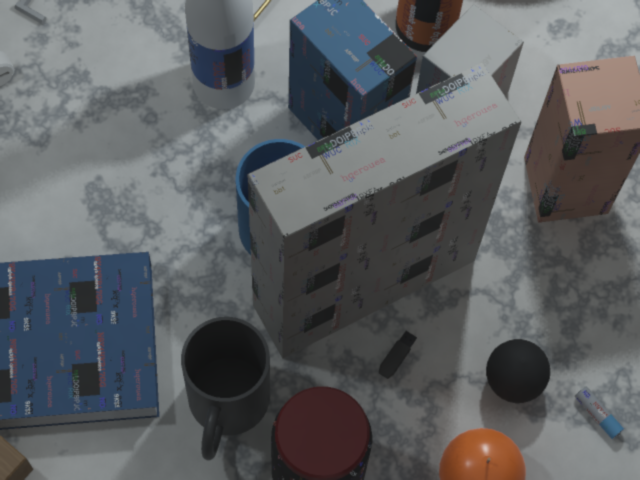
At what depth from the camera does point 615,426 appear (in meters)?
1.318

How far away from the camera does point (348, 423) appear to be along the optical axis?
119.0cm

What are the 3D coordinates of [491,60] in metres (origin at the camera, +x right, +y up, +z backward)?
(0.154, 0.162, -1.356)

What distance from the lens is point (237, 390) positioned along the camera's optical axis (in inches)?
52.41

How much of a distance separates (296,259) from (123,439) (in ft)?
0.939

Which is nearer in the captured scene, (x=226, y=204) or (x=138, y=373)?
(x=138, y=373)

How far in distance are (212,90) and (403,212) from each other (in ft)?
1.035

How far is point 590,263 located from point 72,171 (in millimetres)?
490

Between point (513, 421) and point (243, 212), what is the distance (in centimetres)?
30.2

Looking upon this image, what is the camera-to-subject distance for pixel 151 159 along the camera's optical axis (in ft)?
4.652

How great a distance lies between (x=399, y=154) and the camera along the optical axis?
1.109 m

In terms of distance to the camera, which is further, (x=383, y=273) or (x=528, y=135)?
(x=528, y=135)

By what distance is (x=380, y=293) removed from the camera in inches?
52.14

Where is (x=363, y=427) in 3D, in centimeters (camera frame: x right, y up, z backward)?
(3.4, -14.8, -118.9)

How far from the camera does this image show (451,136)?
3.662 ft

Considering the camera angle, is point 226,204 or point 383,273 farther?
point 226,204

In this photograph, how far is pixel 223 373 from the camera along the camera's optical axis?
133.7 cm
